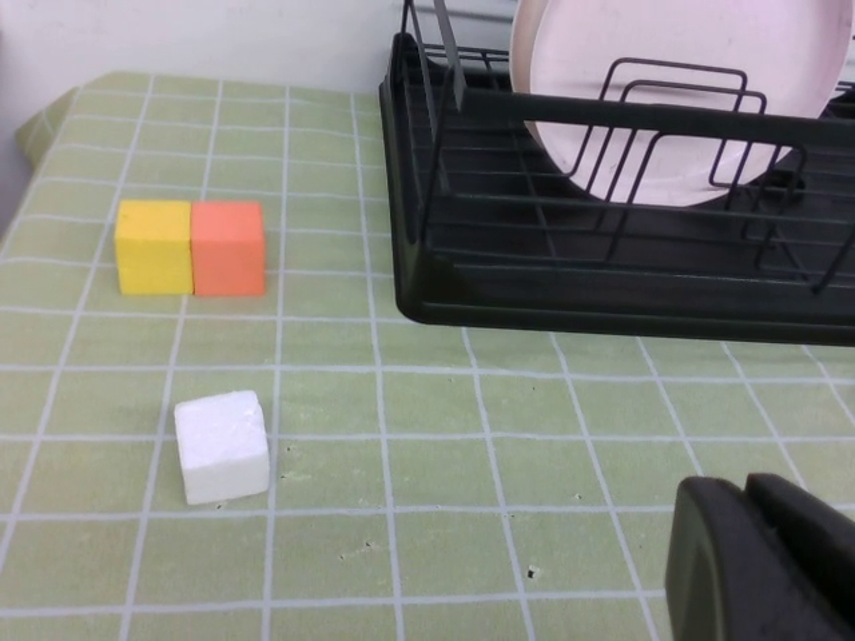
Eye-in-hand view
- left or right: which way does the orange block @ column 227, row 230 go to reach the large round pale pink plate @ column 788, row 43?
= right
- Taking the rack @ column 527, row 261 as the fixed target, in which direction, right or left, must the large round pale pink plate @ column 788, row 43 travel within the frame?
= left
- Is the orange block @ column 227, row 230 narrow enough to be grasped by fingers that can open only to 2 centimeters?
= no
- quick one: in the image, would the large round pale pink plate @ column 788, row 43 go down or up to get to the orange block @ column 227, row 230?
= down
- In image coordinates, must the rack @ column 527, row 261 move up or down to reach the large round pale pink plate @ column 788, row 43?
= up
